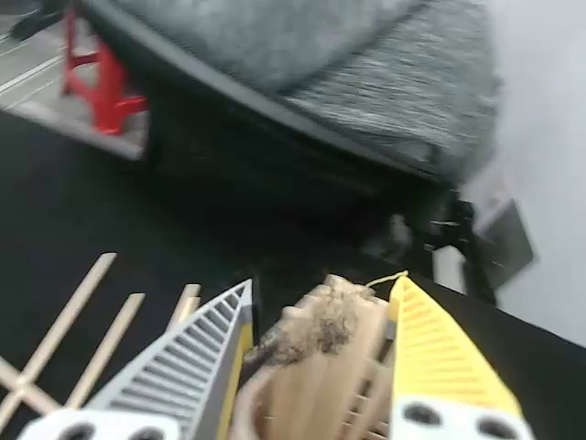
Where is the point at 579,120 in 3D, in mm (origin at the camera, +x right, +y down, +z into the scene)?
(908, -290, 1275)

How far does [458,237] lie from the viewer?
1.585 meters

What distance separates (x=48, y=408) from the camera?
28.7 cm

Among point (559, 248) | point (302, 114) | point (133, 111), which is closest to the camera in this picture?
point (302, 114)

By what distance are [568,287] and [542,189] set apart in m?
0.379

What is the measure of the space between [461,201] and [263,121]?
61.84 inches

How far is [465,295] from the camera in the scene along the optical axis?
503 mm

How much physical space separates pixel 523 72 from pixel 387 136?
1.433 metres

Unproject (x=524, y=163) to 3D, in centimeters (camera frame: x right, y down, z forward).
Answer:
(85.1, -18.2, 147.4)

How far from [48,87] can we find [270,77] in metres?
1.516

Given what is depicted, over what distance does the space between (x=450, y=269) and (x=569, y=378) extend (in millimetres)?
1014

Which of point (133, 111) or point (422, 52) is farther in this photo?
point (133, 111)

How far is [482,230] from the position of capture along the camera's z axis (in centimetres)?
157.7

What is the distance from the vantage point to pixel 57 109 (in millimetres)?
1522

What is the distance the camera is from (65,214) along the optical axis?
396 mm

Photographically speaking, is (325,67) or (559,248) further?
(559,248)

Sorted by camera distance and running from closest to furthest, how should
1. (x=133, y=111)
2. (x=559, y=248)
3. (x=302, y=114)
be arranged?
1. (x=302, y=114)
2. (x=559, y=248)
3. (x=133, y=111)

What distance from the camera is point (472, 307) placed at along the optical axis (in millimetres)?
492

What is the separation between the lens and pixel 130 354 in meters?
0.329

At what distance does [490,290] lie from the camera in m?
1.320

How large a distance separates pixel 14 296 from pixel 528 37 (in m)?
1.757

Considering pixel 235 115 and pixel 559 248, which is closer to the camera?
pixel 235 115

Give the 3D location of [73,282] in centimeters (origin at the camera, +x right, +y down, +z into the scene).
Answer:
(-17.7, 5.7, 35.3)
